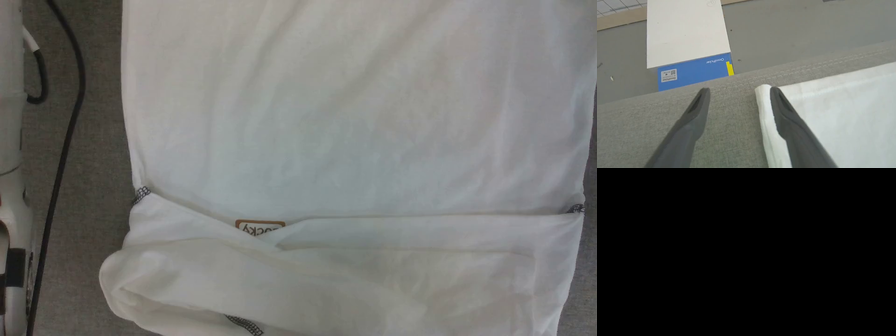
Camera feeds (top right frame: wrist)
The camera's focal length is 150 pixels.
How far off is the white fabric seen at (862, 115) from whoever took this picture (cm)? 14 centimetres
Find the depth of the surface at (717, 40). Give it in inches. 15 inches
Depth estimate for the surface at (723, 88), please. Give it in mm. 160 millimetres
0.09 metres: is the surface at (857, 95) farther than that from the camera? Yes
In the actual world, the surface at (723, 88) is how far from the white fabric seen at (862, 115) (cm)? 13 centimetres
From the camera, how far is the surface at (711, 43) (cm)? 38 centimetres
